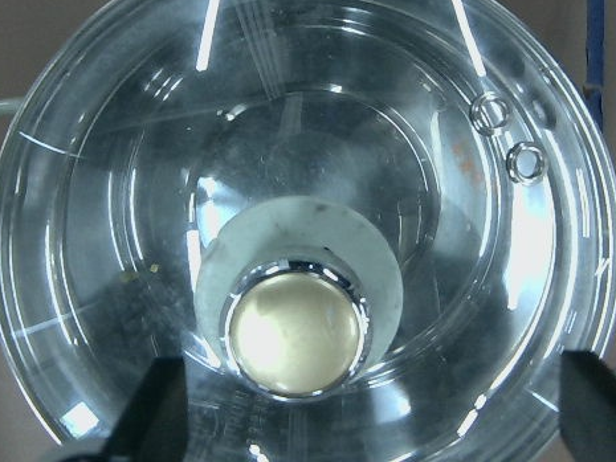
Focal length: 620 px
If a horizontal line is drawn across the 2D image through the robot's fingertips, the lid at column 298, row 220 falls above it.
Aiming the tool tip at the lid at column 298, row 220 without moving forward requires 0.8 inches to the left and 1.2 inches up.
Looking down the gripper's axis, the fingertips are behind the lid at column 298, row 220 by 1.5 inches.
